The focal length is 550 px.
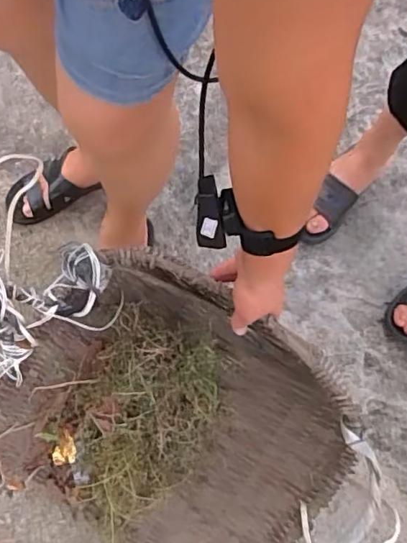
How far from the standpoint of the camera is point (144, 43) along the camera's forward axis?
50.6 cm

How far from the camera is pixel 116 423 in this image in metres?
0.677

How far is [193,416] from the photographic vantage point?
704 mm

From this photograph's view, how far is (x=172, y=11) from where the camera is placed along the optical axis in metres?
0.496

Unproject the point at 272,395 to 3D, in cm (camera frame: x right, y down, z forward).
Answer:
(9.4, 18.6, 82.3)

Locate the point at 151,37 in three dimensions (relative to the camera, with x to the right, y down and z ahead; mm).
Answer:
(-52, -208, 505)

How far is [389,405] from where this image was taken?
1026 millimetres

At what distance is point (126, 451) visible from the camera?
27.29 inches

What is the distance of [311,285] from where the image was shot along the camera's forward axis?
107.4 centimetres

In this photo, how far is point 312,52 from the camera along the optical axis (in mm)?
337

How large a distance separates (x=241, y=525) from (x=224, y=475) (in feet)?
0.236

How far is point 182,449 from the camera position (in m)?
0.714

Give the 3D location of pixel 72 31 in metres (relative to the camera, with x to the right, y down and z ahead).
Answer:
(-0.124, -0.218, 0.503)
